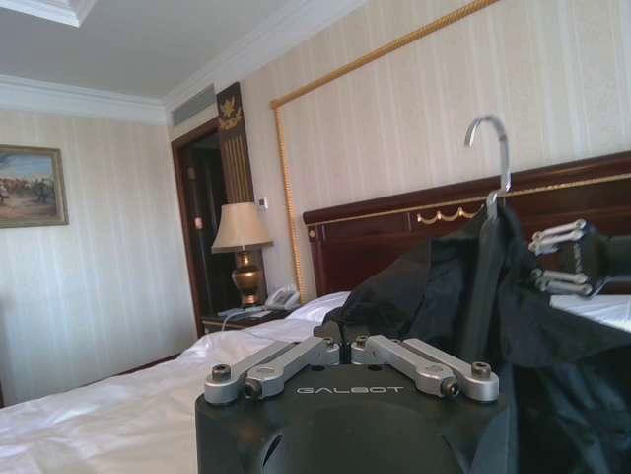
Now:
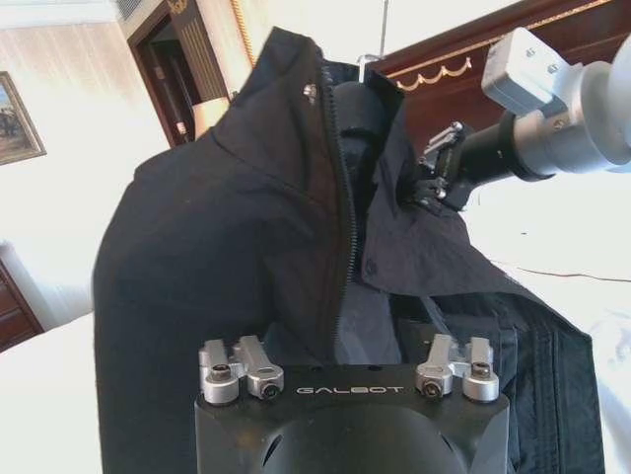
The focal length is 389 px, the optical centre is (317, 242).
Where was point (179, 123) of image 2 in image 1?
[198, 219]
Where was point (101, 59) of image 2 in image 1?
[143, 153]
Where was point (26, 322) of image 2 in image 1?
out of view
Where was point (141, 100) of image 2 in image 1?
[168, 193]
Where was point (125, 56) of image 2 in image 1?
[165, 155]
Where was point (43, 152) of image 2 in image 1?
[66, 222]
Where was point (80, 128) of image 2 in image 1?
[106, 207]
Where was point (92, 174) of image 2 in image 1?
[103, 250]
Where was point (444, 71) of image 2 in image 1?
[461, 213]
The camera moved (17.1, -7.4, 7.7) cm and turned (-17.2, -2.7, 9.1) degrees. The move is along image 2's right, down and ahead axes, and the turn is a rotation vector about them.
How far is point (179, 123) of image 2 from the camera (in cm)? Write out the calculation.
Same point in image 1: (198, 219)
Lens distortion: small
Without the rotation = (198, 219) rotated by (17.2, 2.7, -9.1) degrees = (200, 117)
Disparity in x = 200 − 179 = 21 px
Pixels from centre = 200 − 317 = -117 px
Depth = (focal length × move right − pixels from centre × move ahead) ÷ disparity = (389 × 17.1 − (-117) × 7.7) ÷ 21 = (6651.9 − (-900.9)) ÷ 21 = 7552.8 ÷ 21 = 359.7 cm
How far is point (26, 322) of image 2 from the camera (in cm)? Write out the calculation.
Same point in image 1: out of view, so can't triangulate
Depth by eye ≈ 255.4 cm
